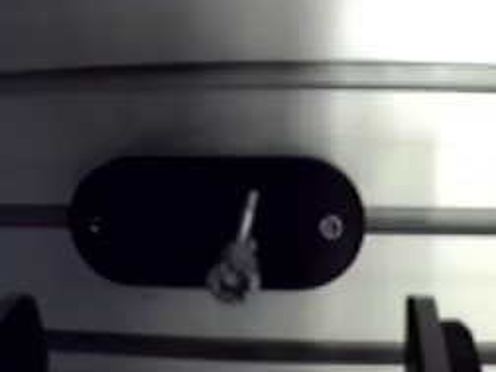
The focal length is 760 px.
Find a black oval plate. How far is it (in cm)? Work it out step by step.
Pixel: (158, 205)
Opposite edges: (69, 223), (363, 223)
Apparent size = 363 - 69 = 294 px
Actual size ~ 10.3 cm
Distance from the camera = focal length * actual size / apparent size = 760 * 10.3 / 294 = 26.6 cm
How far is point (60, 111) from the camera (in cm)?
25.4
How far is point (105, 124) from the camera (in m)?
0.255
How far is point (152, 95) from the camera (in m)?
0.252
